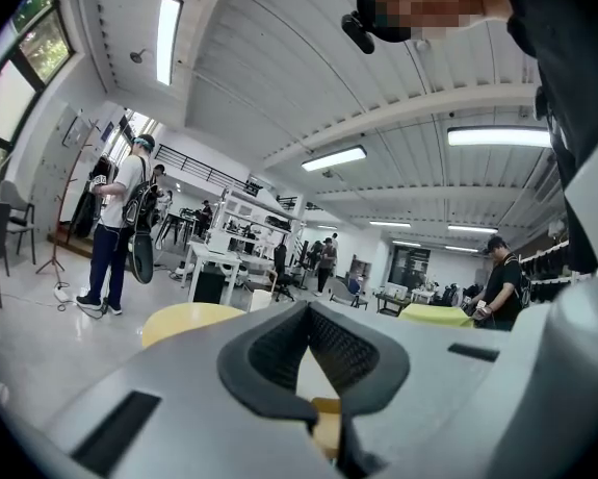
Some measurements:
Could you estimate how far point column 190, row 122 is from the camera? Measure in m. Roughly 2.301m from the viewpoint.
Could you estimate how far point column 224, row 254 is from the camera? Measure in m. Roughly 2.152m from the viewpoint.
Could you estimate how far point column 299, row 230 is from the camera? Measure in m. Roughly 4.315m from the viewpoint.
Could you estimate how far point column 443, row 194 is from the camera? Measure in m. Roughly 2.163m from the viewpoint.
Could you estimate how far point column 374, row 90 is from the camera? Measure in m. Roughly 1.106m from the viewpoint.
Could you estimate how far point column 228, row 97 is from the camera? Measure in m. Roughly 1.667m from the viewpoint.
